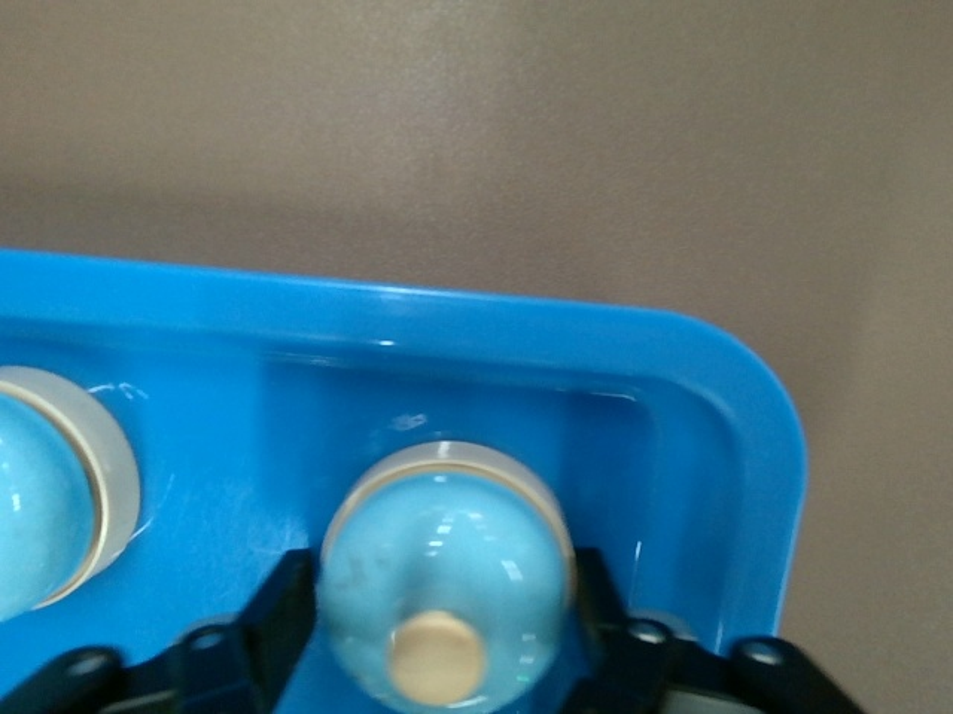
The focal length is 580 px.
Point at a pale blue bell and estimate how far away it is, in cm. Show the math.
Position in the image: (447, 521)
Opposite edges: (319, 577), (577, 577)
Span in pixels = 577 − 319 = 258 px
Real span ≈ 5.8 cm
Depth = focal length × real span / span in pixels = 580 × 5.8 / 258 = 13.0 cm
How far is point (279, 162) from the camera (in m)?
0.145
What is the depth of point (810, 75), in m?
0.136
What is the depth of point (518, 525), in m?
0.123
